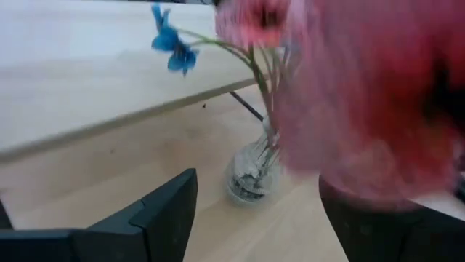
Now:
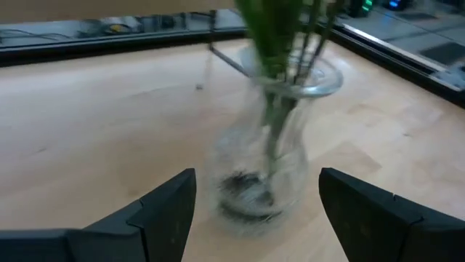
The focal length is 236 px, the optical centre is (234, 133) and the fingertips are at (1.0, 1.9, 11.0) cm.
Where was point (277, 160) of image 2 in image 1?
[267, 168]
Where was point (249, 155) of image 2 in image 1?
[256, 164]
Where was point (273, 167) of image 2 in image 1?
[265, 173]
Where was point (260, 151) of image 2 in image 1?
[261, 162]
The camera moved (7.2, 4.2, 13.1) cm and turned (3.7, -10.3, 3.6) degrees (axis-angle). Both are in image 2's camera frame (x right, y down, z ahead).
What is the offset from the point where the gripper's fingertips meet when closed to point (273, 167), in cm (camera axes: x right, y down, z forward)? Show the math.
In image 1: (265, 173)
Lens distortion: small
With the camera's turn undone = (265, 173) rotated by (-3.7, 10.3, -3.6) degrees = (314, 187)
Parallax in x = 314 - 273 = 41 px
Pixels from centre = 314 - 234 = 80 px
Depth = (focal length * move right - pixels from centre * move ahead) / parallax = (236 * 7.2 - 80 * 13.1) / 41 = (1699.2 - 1048) / 41 = 651.2 / 41 = 15.9 cm
Right of the camera = (x - centre x) * depth / focal length = (273 - 234) * 15.9 / 236 = 2.6 cm
Down from the camera = (y - centre y) * depth / focal length = (167 - 133) * 15.9 / 236 = 2.3 cm
Offset = (right, down, depth) - fingertips = (2.6, 2.3, 15.9) - (1.0, 1.9, 11.0) = (1.6, 0.4, 4.9) cm
Between the fingers? no
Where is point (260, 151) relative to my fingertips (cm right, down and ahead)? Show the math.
In image 1: (261, 162)
Lens distortion: small
With the camera's turn undone = (261, 162) rotated by (-3.7, 10.3, -3.6) degrees = (308, 176)
Parallax in x = 308 - 260 = 48 px
Pixels from centre = 308 - 234 = 74 px
Depth = (focal length * move right - pixels from centre * move ahead) / parallax = (236 * 7.2 - 74 * 13.1) / 48 = (1699.2 - 969.4) / 48 = 729.8 / 48 = 15.2 cm
Right of the camera = (x - centre x) * depth / focal length = (260 - 234) * 15.2 / 236 = 1.7 cm
Down from the camera = (y - centre y) * depth / focal length = (151 - 133) * 15.2 / 236 = 1.2 cm
Offset = (right, down, depth) - fingertips = (1.7, 1.2, 15.2) - (1.0, 1.9, 11.0) = (0.7, -0.7, 4.2) cm
Between the fingers? no
